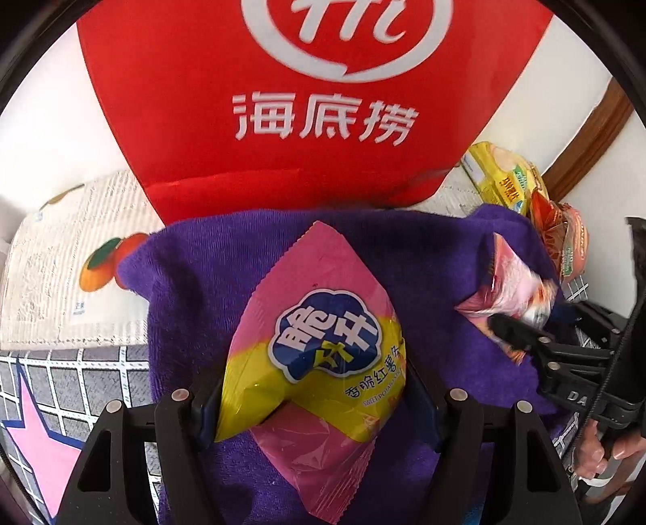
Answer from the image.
- Does the red paper bag @ [306, 101] fall at a range of less than 20 cm from the camera?
- yes
- So how far away from us is the purple towel @ [210, 263] in this picture? No need to be exact. Answer in a sentence.
- The depth is 13 cm.
- Find out if the surface at [131, 238] is farther than 30 cm from the camera
- no
- Which one is more distant from the lens: the surface at [265, 156] or the surface at [112, 254]? Answer in a sentence.
- I think the surface at [112, 254].
- Is the surface at [389, 446] more in the foreground than the surface at [158, 346]?
- no
- is the surface at [355, 141] closer than 30 cm to the camera
- yes
- From where this photo was taken, how far away is the surface at [443, 107]? No need to be exact. Tell me briefly.
- Roughly 10 cm from the viewpoint.
